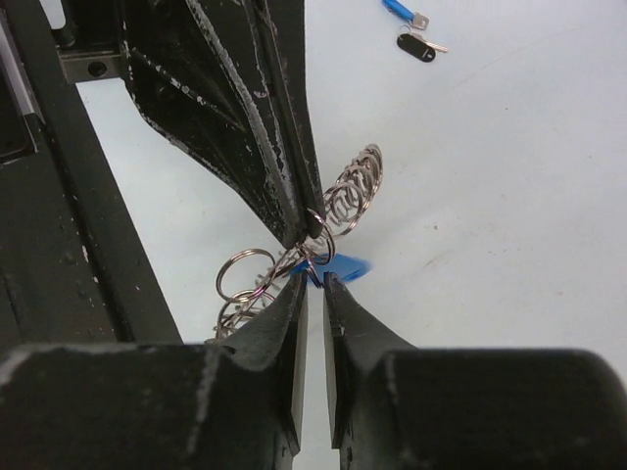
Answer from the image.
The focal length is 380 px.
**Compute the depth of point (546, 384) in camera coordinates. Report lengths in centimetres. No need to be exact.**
roughly 3 cm

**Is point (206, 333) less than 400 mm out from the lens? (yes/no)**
yes

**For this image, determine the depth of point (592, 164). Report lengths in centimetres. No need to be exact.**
roughly 42 cm

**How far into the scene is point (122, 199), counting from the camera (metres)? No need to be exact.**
roughly 0.34 m

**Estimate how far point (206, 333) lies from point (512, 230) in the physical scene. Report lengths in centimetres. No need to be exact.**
roughly 30 cm

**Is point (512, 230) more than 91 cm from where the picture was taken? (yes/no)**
no

